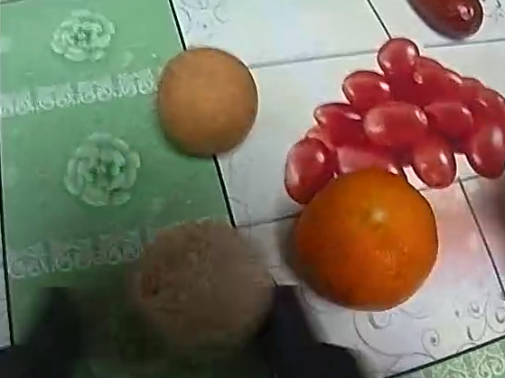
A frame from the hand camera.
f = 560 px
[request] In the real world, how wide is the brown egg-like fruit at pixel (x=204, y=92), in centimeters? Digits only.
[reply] 2.5
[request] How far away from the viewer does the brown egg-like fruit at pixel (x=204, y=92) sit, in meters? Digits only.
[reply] 0.132
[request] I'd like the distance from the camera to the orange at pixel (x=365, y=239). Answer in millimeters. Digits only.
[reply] 109
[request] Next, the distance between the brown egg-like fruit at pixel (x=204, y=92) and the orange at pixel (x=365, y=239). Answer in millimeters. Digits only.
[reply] 51
